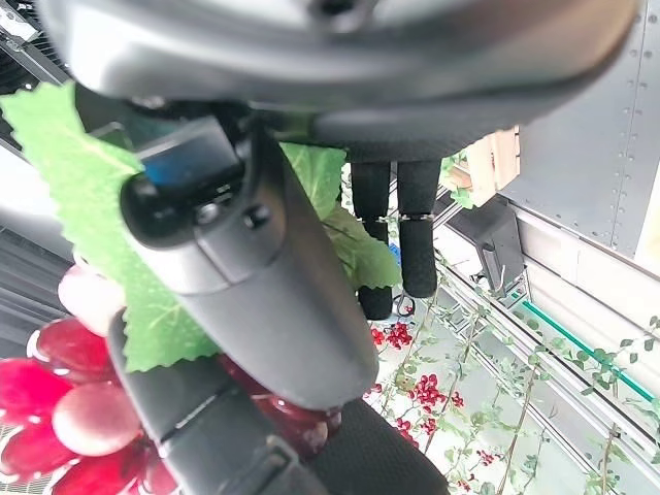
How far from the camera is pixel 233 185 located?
53 millimetres

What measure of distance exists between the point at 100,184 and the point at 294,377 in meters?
0.060

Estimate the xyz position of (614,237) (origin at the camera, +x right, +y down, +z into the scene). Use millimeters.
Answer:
(611, -42, 659)

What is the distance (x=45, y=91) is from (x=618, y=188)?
2.578ft

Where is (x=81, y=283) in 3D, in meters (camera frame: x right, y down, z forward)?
(-0.075, 0.008, 0.095)

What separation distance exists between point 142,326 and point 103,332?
0.095ft

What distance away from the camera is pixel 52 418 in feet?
0.311

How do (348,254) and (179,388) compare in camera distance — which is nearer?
(179,388)

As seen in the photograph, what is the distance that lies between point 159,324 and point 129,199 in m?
0.034

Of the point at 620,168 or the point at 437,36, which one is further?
the point at 620,168

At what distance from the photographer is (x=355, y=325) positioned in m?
0.070

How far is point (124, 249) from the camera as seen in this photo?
0.235ft

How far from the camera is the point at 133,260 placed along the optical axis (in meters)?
0.072

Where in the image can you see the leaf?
[72,156]

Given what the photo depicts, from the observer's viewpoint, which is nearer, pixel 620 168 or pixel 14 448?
pixel 14 448

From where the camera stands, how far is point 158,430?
74 mm

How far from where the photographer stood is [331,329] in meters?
0.064

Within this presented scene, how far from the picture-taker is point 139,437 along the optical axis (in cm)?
10.4
